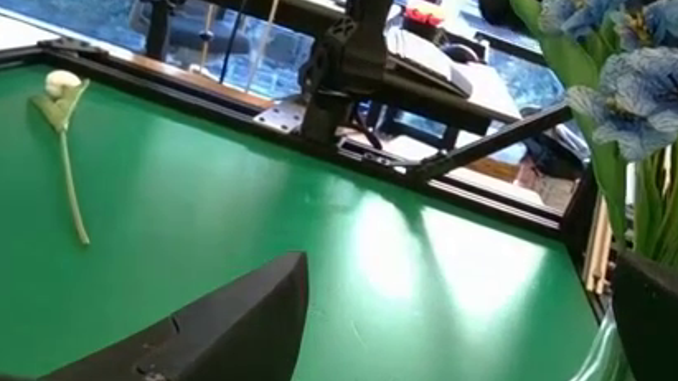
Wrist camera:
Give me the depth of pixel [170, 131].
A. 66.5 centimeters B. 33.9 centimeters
A
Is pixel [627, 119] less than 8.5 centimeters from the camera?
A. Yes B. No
B
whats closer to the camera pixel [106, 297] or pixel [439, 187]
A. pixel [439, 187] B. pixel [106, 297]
B
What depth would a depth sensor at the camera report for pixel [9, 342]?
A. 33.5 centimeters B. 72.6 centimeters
A
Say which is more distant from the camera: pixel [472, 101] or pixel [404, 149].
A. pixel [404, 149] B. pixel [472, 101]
B
